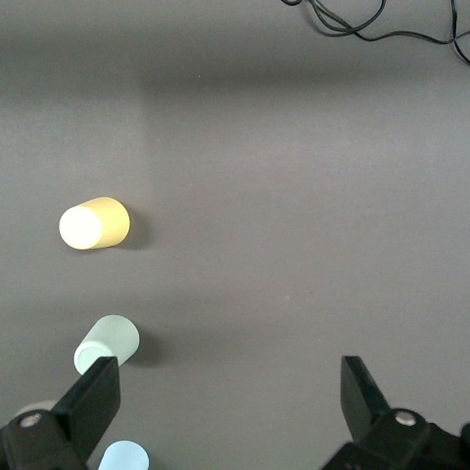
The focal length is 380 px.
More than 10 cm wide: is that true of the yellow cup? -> No.
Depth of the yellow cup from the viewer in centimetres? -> 48.9 cm.
